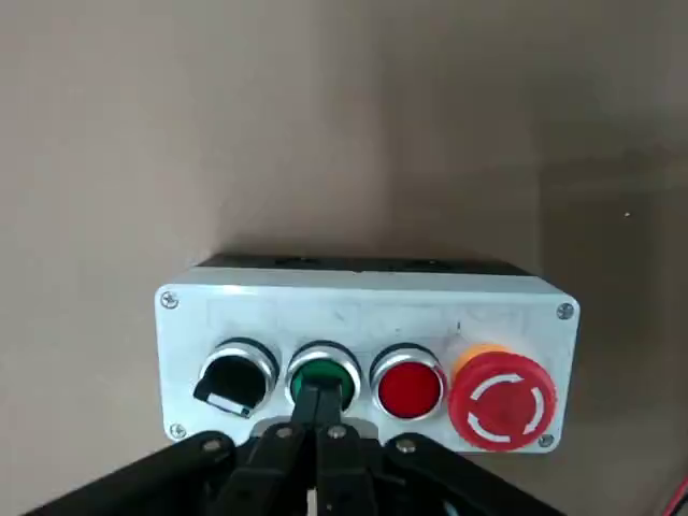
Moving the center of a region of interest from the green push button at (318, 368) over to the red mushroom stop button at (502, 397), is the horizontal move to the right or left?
right
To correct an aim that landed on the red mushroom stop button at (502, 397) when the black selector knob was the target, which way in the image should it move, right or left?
left
